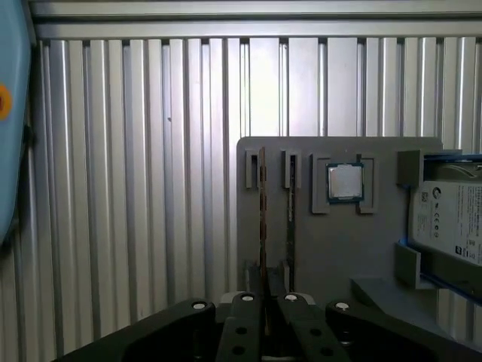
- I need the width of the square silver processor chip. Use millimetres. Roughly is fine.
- 33 millimetres
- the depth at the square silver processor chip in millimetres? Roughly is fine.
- 284 millimetres
